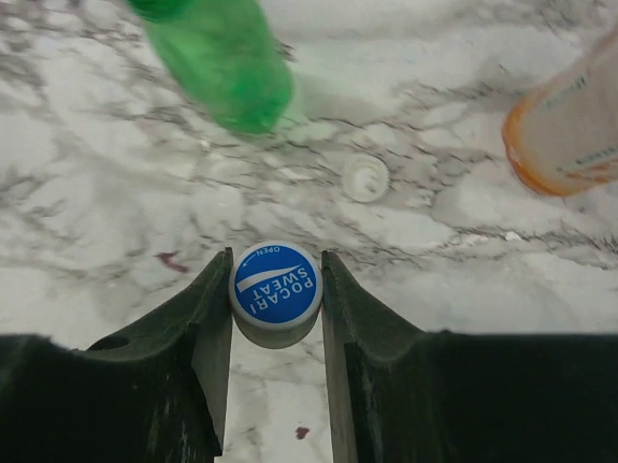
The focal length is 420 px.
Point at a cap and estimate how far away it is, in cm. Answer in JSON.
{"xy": [275, 285], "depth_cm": 12.4}
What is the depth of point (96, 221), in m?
0.32
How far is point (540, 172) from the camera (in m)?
0.23
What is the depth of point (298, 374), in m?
0.28
